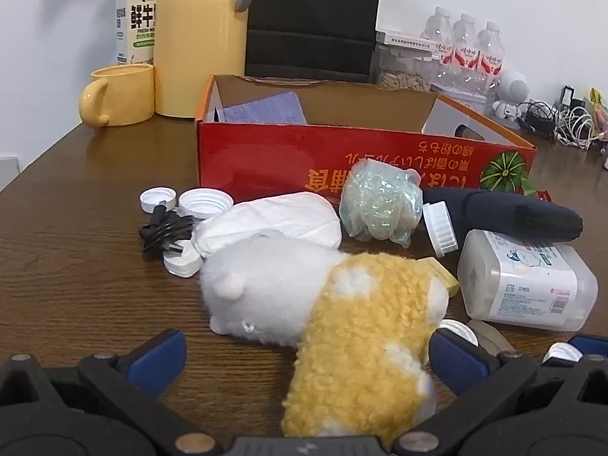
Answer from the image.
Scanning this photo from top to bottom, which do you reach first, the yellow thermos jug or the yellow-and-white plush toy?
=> The yellow thermos jug.
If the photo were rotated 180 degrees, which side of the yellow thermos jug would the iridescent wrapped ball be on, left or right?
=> Left.
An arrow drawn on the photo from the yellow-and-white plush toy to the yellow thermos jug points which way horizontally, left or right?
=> Left.
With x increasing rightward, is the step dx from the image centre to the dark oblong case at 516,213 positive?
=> Yes.
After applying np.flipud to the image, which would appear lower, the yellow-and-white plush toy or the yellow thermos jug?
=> The yellow thermos jug.
